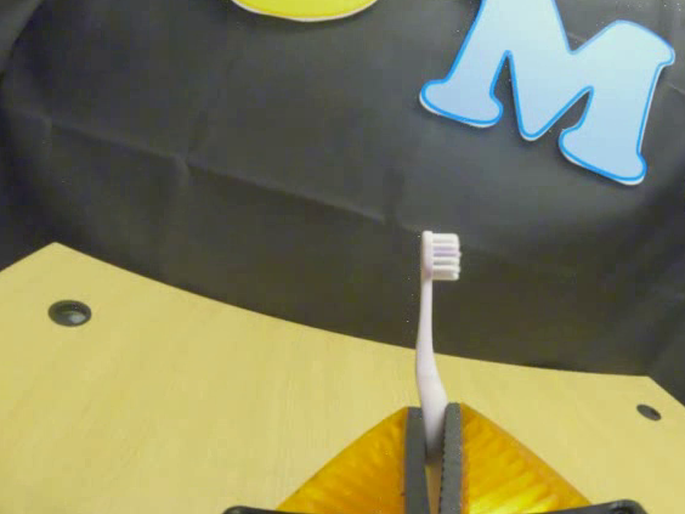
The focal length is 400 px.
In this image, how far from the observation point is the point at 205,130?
49.9 centimetres

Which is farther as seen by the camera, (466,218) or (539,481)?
(466,218)

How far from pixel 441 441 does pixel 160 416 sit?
302 mm

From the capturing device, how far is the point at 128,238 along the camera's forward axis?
56.1 centimetres

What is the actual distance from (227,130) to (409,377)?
1.514 feet

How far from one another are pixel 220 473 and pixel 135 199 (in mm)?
453

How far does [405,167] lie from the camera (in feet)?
1.679

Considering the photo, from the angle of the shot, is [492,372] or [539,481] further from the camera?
[492,372]

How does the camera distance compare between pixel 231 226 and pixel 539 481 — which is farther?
pixel 231 226

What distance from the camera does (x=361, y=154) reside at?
0.509 m

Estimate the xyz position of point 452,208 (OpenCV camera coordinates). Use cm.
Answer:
(15.3, -7.8, 52.7)

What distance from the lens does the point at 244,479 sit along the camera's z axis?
0.272 metres

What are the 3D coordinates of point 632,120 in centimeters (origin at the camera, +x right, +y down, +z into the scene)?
(43.7, -24.4, 44.3)

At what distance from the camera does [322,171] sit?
0.518 m

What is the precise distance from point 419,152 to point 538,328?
39.4cm

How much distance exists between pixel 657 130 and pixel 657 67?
0.127 metres

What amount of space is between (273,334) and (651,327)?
0.721 metres

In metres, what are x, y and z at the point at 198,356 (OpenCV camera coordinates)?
(-0.174, 0.131, 0.426)

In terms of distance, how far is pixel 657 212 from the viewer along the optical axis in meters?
0.496

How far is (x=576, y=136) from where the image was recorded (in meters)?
0.466

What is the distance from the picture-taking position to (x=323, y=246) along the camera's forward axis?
1.819 feet
